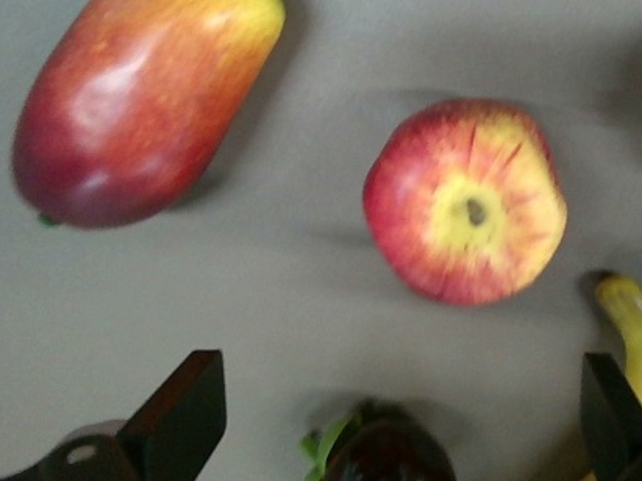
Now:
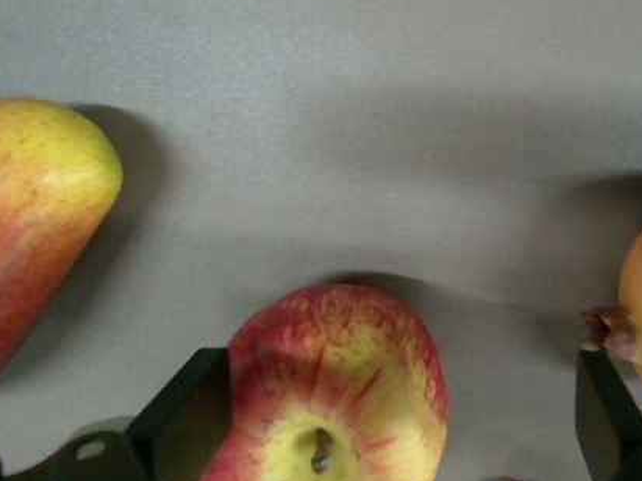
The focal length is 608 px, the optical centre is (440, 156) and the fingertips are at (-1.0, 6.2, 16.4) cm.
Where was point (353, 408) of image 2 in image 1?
[502, 172]
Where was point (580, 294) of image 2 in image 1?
out of view
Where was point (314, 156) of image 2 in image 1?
out of view
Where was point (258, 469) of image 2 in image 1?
[428, 224]
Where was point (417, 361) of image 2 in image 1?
[541, 151]
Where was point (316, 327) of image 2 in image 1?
[465, 115]
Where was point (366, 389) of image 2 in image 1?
[511, 157]
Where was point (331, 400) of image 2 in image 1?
[484, 166]
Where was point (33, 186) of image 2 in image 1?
[227, 16]
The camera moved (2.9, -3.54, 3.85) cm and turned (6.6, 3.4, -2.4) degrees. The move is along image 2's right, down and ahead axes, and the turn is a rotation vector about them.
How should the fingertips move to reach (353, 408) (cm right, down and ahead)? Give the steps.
In image 1: (502, 172)
Lens distortion: small
Without the rotation = (502, 172) rotated by (-6.6, -3.4, 2.4) degrees = (464, 244)
Parallax in y = 244 - 408 = -164 px
Pixels from centre = 244 - 156 = 88 px
Depth = (focal length × move down - pixels from centre × move ahead) / parallax = (608 × (-3.54) - 88 × 3.85) / (-164) = (-2152.32 - 338.8) / (-164) = -2491.12 / (-164) = 15.2 cm
Right of the camera = (x - centre x) × depth / focal length = (353 - 440) × 15.2 / 608 = -2.2 cm
Down from the camera = (y - centre y) × depth / focal length = (408 - 156) × 15.2 / 608 = 6.3 cm
From the fingertips = (right, down, depth) - fingertips = (-2.2, 6.3, 15.2) - (-1.0, 6.2, 16.4) = (-1.2, 0.1, -1.2) cm
Would closing now pinch that exact spot? yes
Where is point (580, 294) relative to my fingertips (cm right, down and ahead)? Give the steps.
In image 1: out of view, so can't triangulate
Estimated depth ≈ 21.6 cm
Right of the camera = (x - centre x) × depth / focal length = (580 - 440) × 21.6 / 608 = 5.0 cm
Down from the camera = (y - centre y) × depth / focal length = (294 - 156) × 21.6 / 608 = 4.9 cm
From the fingertips = (right, down, depth) - fingertips = (5.0, 4.9, 21.6) - (-1.0, 6.2, 16.4) = (6.0, -1.3, 5.2) cm
Would closing now pinch that exact spot? no
